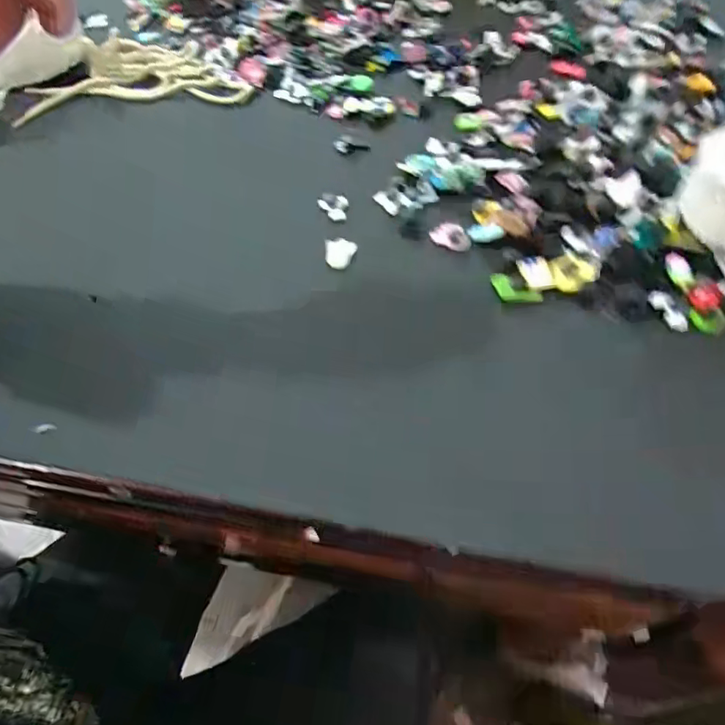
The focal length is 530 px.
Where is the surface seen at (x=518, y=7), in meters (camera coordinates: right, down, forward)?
(0.195, -0.441, 0.661)

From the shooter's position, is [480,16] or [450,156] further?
[480,16]

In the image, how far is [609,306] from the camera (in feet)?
1.169

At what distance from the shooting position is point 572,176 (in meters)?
0.429

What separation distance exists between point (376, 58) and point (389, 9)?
0.088 metres

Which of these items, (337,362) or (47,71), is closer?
(337,362)

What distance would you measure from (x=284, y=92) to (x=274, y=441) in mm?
371

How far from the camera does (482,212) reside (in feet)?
1.353

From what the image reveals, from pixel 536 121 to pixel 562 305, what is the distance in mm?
210

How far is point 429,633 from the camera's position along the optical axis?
54.1cm

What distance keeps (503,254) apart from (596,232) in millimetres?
67

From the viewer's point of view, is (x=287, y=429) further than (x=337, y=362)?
Yes

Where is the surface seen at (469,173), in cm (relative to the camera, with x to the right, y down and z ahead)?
(8.6, -15.2, 42.7)

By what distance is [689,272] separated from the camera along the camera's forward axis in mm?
352

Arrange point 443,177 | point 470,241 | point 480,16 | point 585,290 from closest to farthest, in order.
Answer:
1. point 585,290
2. point 470,241
3. point 443,177
4. point 480,16

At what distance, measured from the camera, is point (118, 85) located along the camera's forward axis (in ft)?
1.970

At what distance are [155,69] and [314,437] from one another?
17.88 inches

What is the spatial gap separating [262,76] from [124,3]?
0.999 feet

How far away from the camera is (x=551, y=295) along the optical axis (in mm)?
362

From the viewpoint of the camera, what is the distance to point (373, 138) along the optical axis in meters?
0.509

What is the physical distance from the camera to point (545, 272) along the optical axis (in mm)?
365

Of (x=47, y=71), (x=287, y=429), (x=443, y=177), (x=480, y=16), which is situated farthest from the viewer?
(x=480, y=16)

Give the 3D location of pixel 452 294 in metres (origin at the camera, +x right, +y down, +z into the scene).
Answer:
(0.066, -0.050, 0.389)
